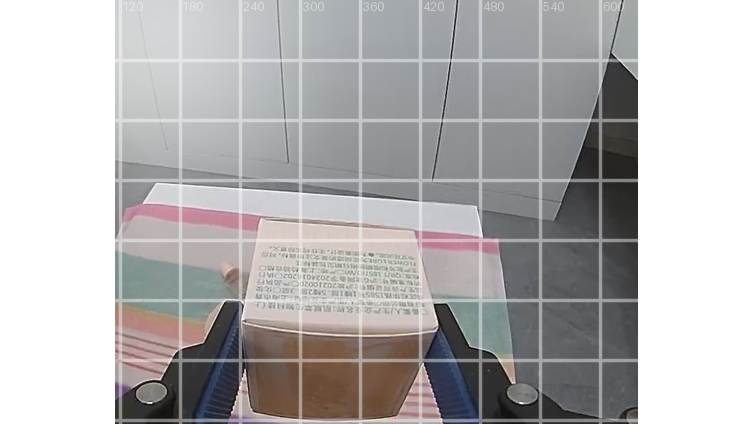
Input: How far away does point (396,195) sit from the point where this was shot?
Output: approximately 1.393m
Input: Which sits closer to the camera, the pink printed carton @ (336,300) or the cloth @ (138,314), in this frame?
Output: the pink printed carton
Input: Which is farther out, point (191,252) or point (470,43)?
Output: point (470,43)
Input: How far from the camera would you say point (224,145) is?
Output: approximately 1.356m
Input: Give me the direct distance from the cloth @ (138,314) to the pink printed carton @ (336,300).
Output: approximately 0.475m
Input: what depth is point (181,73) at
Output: approximately 1.190m
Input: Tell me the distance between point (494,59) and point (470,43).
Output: approximately 0.077m
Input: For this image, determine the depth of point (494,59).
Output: approximately 1.046m
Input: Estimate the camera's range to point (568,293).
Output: approximately 1.125m
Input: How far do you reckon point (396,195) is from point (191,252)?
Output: approximately 0.906m
